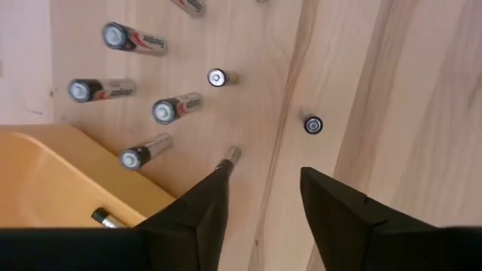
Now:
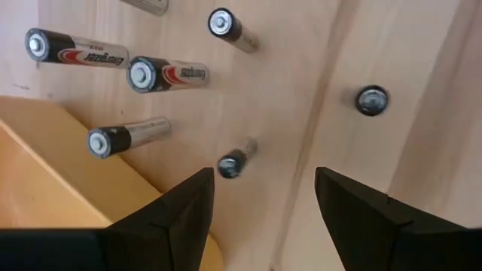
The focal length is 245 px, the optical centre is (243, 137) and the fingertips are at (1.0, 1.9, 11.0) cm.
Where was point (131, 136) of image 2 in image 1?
[150, 152]
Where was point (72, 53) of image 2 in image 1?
[102, 93]
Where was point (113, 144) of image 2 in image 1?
[141, 160]
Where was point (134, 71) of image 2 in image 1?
[158, 110]
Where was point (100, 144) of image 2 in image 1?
[132, 161]
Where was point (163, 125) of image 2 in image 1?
[167, 140]
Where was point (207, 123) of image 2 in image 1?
[201, 136]
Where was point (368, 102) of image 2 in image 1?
[311, 126]
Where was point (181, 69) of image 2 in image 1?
[186, 103]
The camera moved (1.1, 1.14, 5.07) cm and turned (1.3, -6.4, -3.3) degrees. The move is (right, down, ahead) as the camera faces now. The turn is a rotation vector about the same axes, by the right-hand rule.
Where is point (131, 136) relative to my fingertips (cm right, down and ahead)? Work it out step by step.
Match in image 1: (150, 152)
Lens distortion: small
Corrected for the turn = (150, 152) rotated by (-1.3, 6.4, 3.3) degrees = (179, 153)
Parallax in x = 179 − 131 = 48 px
Pixels from centre = 179 − 243 = -64 px
Depth = (focal length × move right − pixels from centre × move ahead) ÷ parallax = (245 × 1.1 − (-64) × 5.07) ÷ 48 = (269.5 − (-324.48)) ÷ 48 = 593.98 ÷ 48 = 12.4 cm
Right of the camera = (x − centre x) × depth ÷ focal length = (131 − 243) × 12.4 ÷ 245 = -5.7 cm
Down from the camera = (y − centre y) × depth ÷ focal length = (136 − 137) × 12.4 ÷ 245 = -0.1 cm
Offset = (right, down, depth) − fingertips = (-5.7, -0.1, 12.4) − (1.0, 1.9, 11.0) = (-6.7, -2.0, 1.4) cm
If I closed now, would that point be between the fingertips? no
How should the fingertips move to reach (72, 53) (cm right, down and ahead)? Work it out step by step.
Match in image 1: (102, 93)
Lens distortion: small
Corrected for the turn = (102, 93) rotated by (-1.3, 6.4, 3.3) degrees = (139, 94)
Parallax in x = 139 − 72 = 67 px
Pixels from centre = 139 − 243 = -104 px
Depth = (focal length × move right − pixels from centre × move ahead) ÷ parallax = (245 × 1.1 − (-104) × 5.07) ÷ 67 = (269.5 − (-527.28)) ÷ 67 = 796.78 ÷ 67 = 11.9 cm
Right of the camera ≈ -8.4 cm
Down from the camera ≈ -4.2 cm
Offset = (right, down, depth) − fingertips = (-8.4, -4.2, 11.9) − (1.0, 1.9, 11.0) = (-9.4, -6.1, 0.9) cm
If I closed now, would that point be between the fingertips? no
